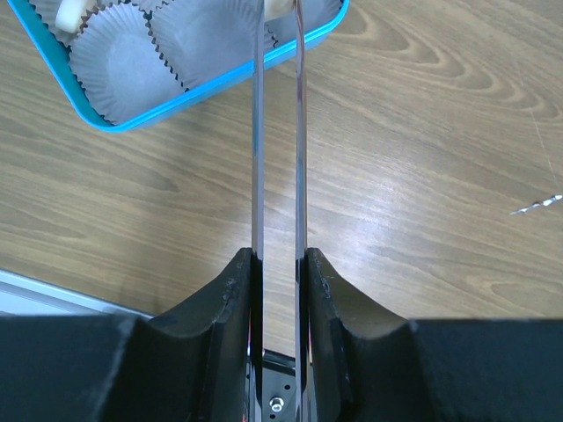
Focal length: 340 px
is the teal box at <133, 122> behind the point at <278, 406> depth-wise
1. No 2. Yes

1

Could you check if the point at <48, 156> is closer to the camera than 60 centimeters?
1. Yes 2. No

1

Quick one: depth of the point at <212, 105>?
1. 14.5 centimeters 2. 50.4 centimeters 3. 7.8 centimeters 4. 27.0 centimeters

4

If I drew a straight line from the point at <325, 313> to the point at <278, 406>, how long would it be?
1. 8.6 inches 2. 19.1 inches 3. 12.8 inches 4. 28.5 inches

3

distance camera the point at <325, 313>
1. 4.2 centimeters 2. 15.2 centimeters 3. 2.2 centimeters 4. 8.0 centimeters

4

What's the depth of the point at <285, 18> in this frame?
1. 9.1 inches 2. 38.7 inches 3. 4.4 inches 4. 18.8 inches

1

